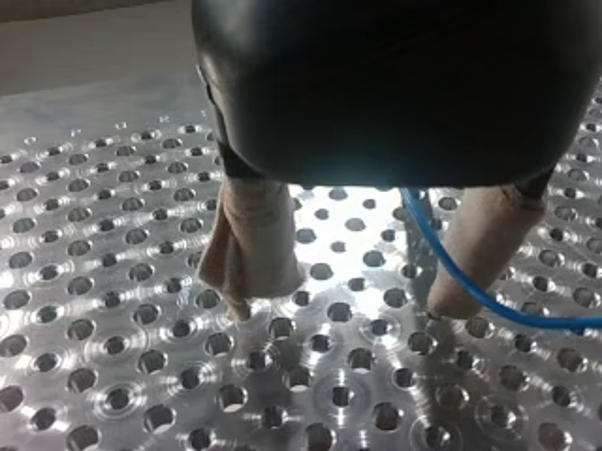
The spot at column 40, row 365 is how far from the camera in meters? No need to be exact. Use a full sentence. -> Along the camera's viewing axis, the spot at column 40, row 365 is 0.18 m out.
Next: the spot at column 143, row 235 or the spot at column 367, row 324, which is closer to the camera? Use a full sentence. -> Looking at the spot at column 143, row 235 and the spot at column 367, row 324, the camera sits closer to the spot at column 367, row 324.
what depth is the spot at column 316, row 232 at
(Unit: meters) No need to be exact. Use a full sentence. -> Looking through the camera, the spot at column 316, row 232 is about 0.22 m away.
